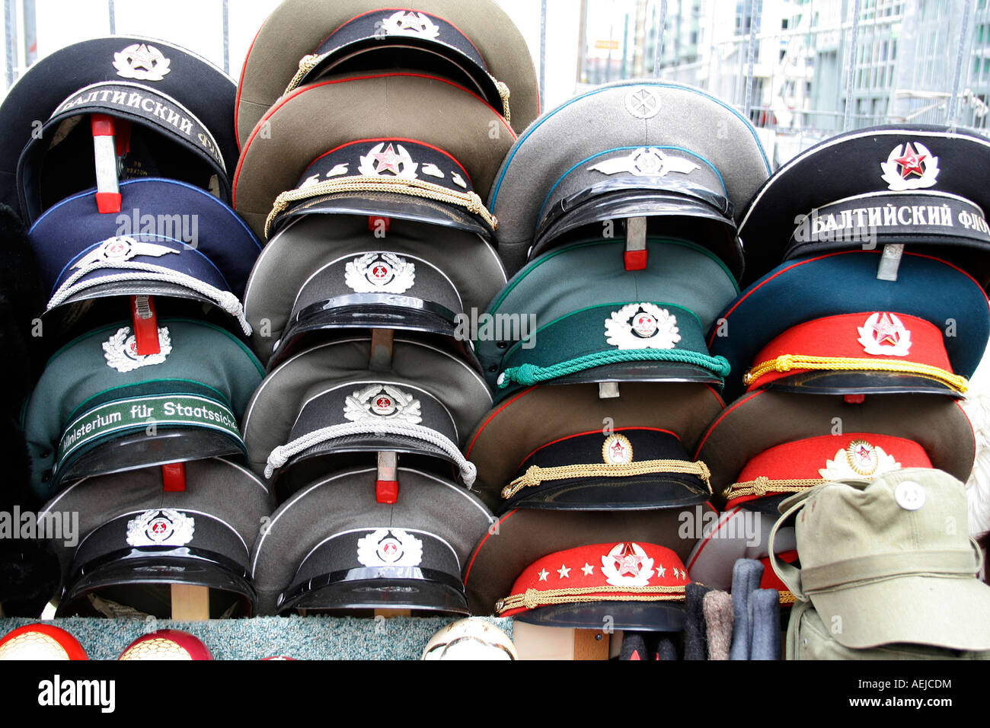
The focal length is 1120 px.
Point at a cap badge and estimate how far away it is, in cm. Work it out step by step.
Position in the image: (646, 164)
Opposite edges: (588, 167), (696, 164)
Size in the image = √((696 − 588)² + (167 − 164)²) = 108 px
Actual size ≈ 10.8 cm
Depth = focal length × actual size ÷ size in the image = 1120 × 10.8 ÷ 108 = 112.0 cm
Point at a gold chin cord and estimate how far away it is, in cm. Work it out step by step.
Position in the image: (854, 365)
Opposite edges: (746, 371), (964, 378)
Size in the image = √((964 − 746)² + (378 − 371)²) = 218 px
Actual size ≈ 21.2 cm
Depth = focal length × actual size ÷ size in the image = 1120 × 21.2 ÷ 218 = 108.9 cm
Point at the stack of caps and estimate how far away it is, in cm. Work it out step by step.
Position in the image: (608, 355)
Opposite edges: (568, 624), (647, 81)
Size in the image = √((647 − 568)² + (624 − 81)²) = 549 px
Actual size ≈ 56.0 cm
Depth = focal length × actual size ÷ size in the image = 1120 × 56.0 ÷ 549 = 114.2 cm
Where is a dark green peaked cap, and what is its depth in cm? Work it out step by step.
Position in the image: (606, 316)
Opposite edges: (474, 338), (735, 296)
Size in the image = √((735 − 474)² + (338 − 296)²) = 264 px
Actual size ≈ 27.1 cm
Depth = focal length × actual size ÷ size in the image = 1120 × 27.1 ÷ 264 = 115.0 cm
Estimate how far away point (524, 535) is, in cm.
113.6
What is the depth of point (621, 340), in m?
1.11
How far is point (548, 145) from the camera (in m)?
1.17
